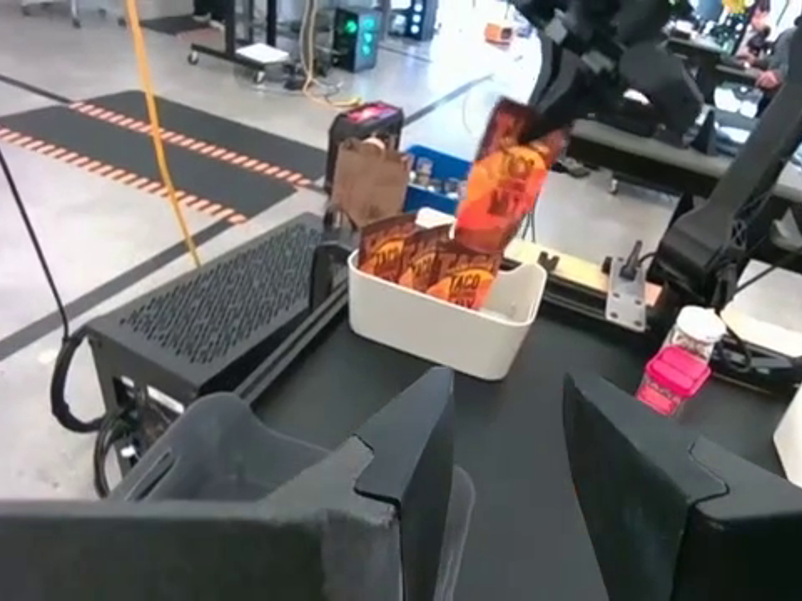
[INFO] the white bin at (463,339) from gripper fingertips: 43 cm
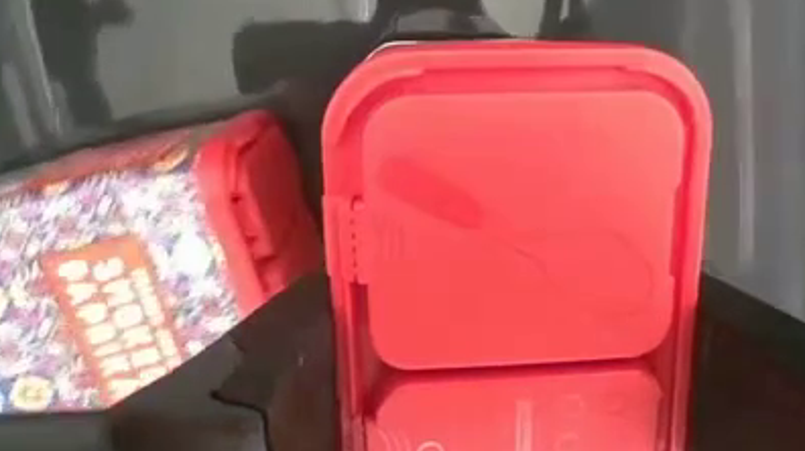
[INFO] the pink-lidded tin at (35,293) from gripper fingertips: 9 cm
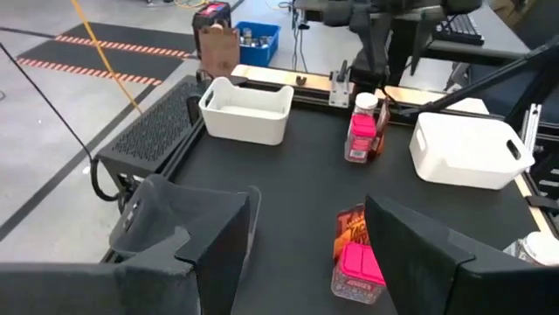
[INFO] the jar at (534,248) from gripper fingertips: 43 cm
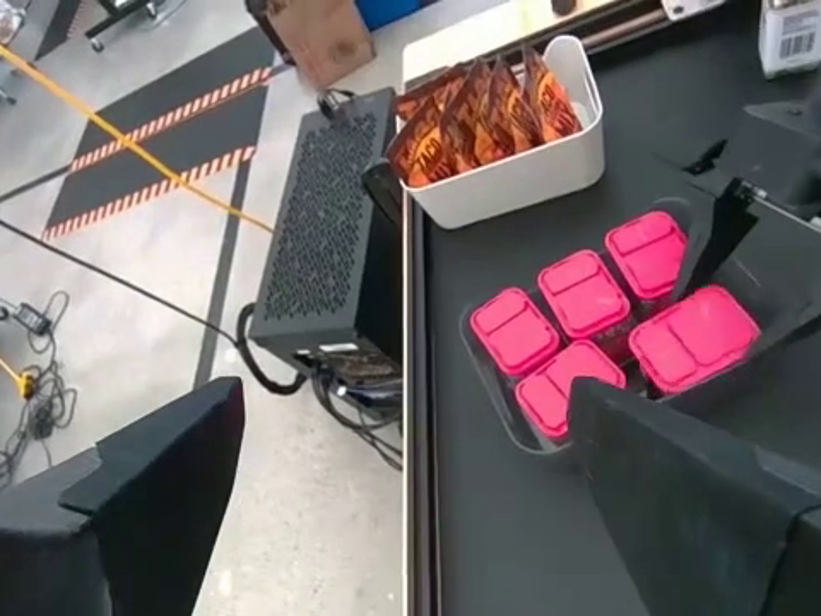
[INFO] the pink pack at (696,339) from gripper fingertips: 32 cm
